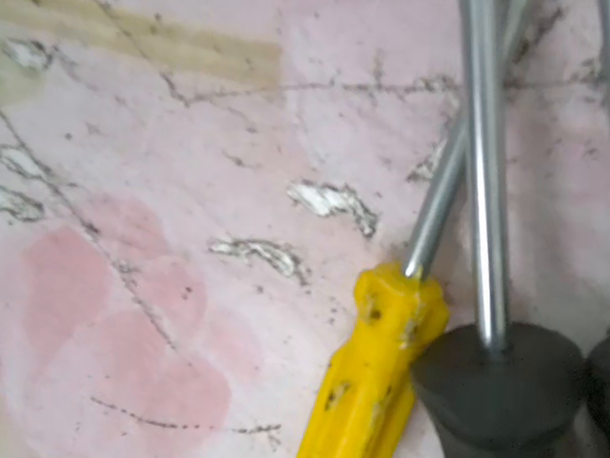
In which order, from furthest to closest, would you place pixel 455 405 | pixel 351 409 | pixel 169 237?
pixel 169 237 → pixel 351 409 → pixel 455 405

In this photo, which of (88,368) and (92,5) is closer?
(92,5)

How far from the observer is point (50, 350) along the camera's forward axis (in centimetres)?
14.8

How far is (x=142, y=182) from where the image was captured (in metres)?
0.13

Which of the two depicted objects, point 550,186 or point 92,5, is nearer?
point 550,186

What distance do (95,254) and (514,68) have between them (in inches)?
3.68

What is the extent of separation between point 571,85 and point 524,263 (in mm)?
30

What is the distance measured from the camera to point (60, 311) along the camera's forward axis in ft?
0.47

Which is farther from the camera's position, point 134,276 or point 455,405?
point 134,276

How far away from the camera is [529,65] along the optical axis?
9.0cm

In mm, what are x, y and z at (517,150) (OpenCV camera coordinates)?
(37, -13, 93)

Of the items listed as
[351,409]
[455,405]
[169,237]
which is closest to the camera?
[455,405]

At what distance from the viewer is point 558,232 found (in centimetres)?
9.2

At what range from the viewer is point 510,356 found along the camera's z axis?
85 mm

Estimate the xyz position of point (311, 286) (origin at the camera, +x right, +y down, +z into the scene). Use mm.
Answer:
(2, 11, 116)

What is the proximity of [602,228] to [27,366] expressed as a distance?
13.2 cm

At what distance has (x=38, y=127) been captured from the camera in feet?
0.44

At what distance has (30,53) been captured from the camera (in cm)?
13.1

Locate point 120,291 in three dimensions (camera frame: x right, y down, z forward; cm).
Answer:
(-3.6, 1.3, 13.6)

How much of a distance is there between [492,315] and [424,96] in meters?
0.04

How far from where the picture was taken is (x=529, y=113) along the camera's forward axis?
9.1 centimetres

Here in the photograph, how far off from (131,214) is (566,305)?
0.09 m
